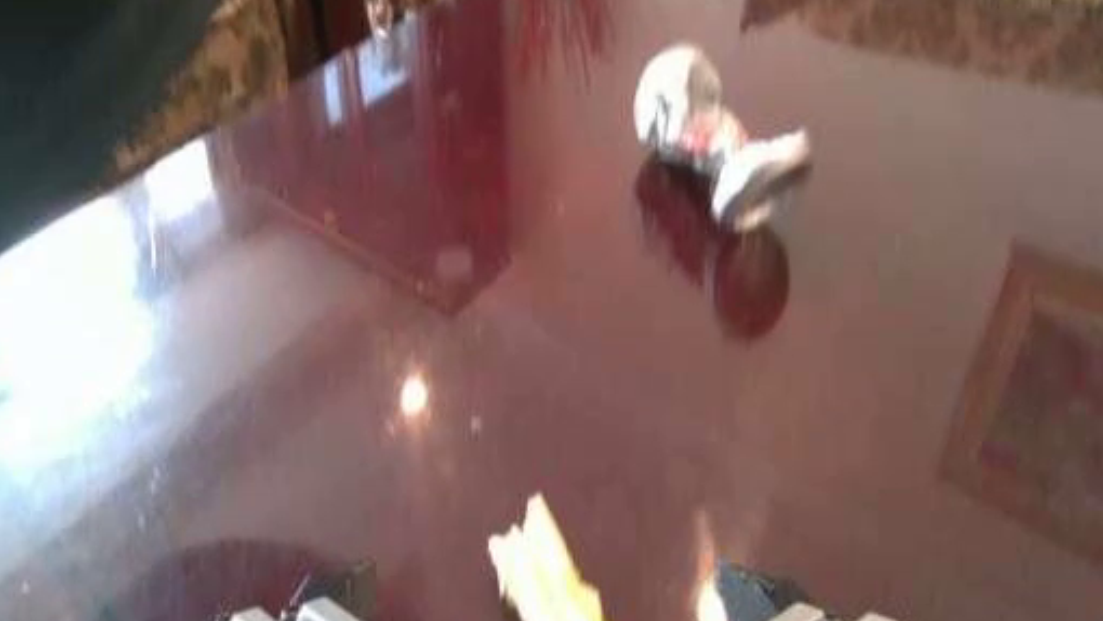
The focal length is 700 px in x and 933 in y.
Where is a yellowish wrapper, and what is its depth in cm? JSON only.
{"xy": [554, 589], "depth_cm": 25.6}
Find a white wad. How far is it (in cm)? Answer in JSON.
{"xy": [714, 133], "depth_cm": 41.9}
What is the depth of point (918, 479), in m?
0.293
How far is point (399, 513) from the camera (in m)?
0.296
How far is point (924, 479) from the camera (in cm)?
29.3
